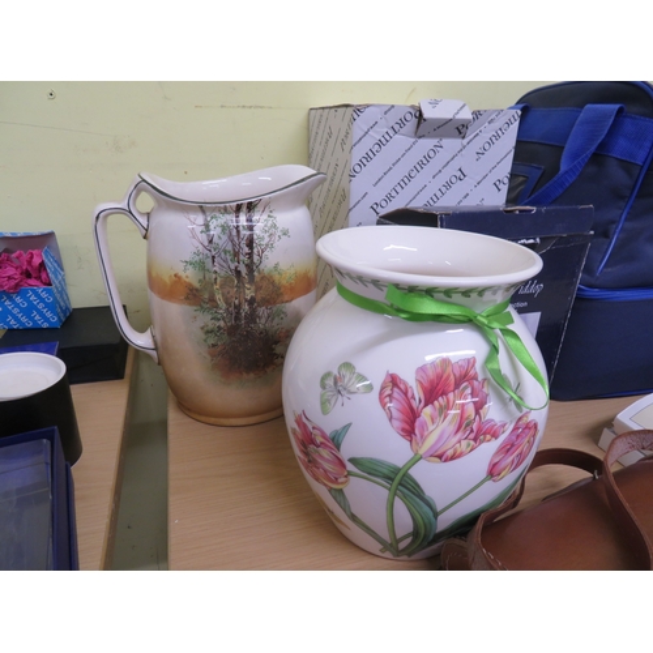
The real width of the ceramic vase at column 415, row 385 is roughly 21 cm.
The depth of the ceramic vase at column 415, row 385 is 52 cm.
